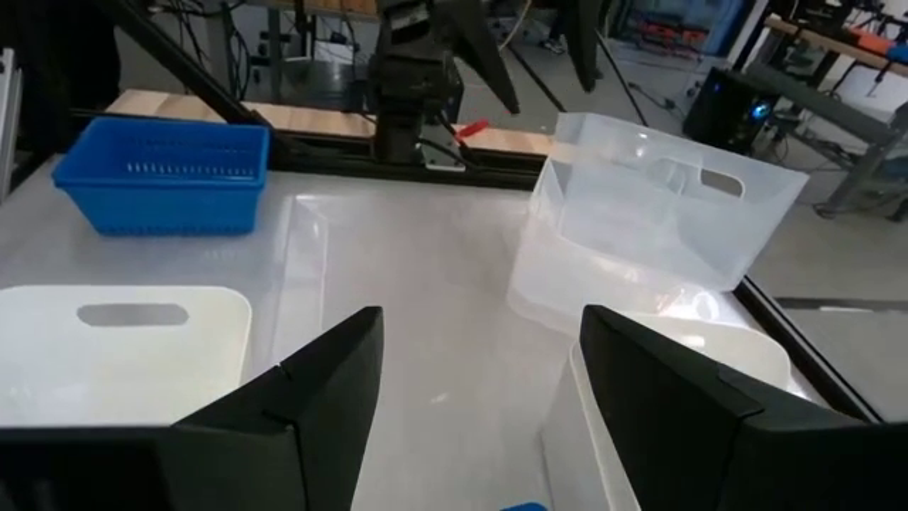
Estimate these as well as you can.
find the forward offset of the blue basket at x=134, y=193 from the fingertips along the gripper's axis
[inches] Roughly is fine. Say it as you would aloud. Eleven inches
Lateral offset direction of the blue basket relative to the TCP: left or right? Left
